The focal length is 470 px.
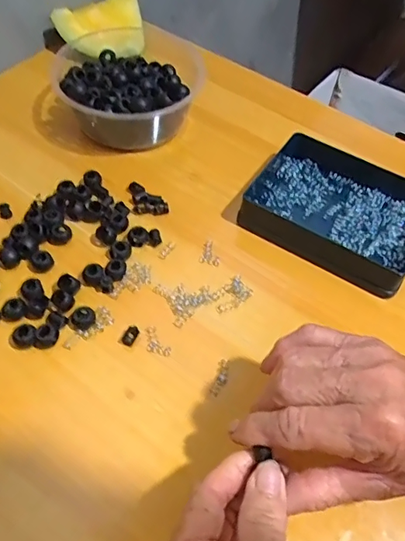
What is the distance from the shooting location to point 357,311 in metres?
0.37

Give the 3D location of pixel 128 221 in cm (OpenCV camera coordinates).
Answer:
(-6.5, -4.3, 41.1)

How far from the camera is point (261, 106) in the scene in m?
0.52

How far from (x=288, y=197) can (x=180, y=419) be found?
0.23 m

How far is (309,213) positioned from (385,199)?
0.07m

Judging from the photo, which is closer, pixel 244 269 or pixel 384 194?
pixel 244 269

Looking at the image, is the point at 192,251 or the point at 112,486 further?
the point at 192,251

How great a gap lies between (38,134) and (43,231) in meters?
0.14

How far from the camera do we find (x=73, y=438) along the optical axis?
0.30 metres

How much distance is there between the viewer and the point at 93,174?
43.2 cm

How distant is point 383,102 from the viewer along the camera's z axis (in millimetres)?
978

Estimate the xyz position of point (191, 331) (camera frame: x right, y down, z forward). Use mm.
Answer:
(-9, 46, 354)

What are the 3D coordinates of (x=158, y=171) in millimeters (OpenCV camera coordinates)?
(-42, -95, 457)

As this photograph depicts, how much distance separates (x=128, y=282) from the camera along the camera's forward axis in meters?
0.38

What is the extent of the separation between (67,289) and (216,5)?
71.1 centimetres

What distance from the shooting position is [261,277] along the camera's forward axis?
0.39m

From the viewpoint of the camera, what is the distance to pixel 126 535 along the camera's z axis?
275 mm

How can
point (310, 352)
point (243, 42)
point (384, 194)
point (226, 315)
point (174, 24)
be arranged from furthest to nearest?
point (243, 42) → point (174, 24) → point (384, 194) → point (226, 315) → point (310, 352)

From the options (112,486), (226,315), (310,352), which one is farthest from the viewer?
(226,315)

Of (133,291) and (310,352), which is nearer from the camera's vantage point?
(310,352)

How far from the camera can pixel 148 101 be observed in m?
0.42

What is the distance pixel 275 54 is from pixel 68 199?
2.618 feet
